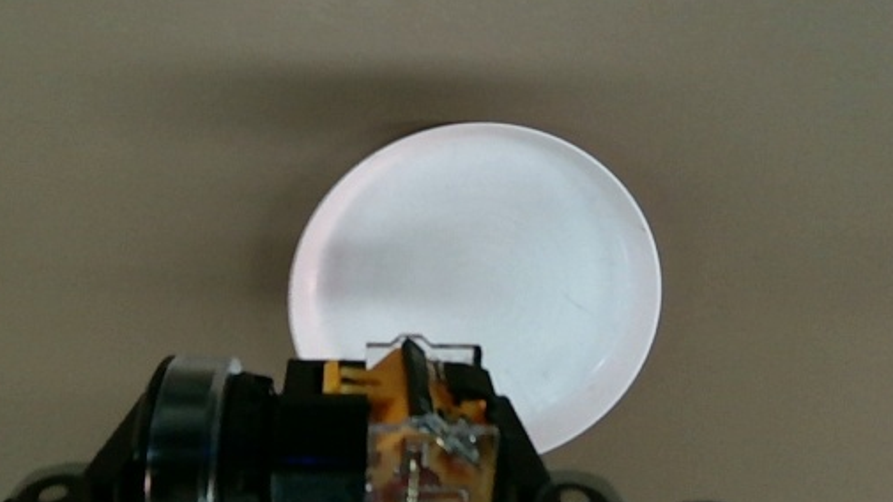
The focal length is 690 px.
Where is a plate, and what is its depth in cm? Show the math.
Position in the image: (488, 235)
Edges: (320, 203), (654, 336)
Apparent size = √((654 - 320)² + (336 - 203)²) = 360 px
True size ≈ 18.2 cm
Depth = focal length · true size / apparent size = 690 · 18.2 / 360 = 34.9 cm
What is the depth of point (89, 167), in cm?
34.7
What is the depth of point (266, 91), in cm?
33.8
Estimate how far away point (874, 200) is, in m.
0.348
